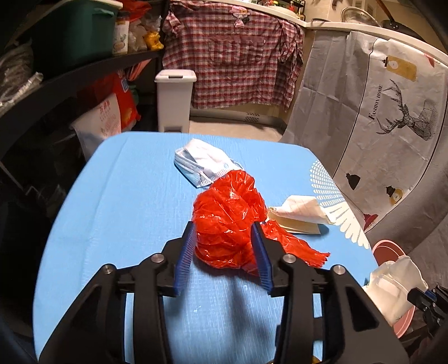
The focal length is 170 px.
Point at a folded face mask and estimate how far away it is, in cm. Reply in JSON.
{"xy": [202, 165], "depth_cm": 23.1}
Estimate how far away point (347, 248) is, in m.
0.191
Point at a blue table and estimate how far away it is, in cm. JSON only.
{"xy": [126, 212], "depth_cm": 18.0}
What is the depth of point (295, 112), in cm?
89.2
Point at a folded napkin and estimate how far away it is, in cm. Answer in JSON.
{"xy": [299, 215], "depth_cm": 18.4}
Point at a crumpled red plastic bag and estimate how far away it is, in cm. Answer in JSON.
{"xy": [226, 221], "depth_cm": 13.4}
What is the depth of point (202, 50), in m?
0.724
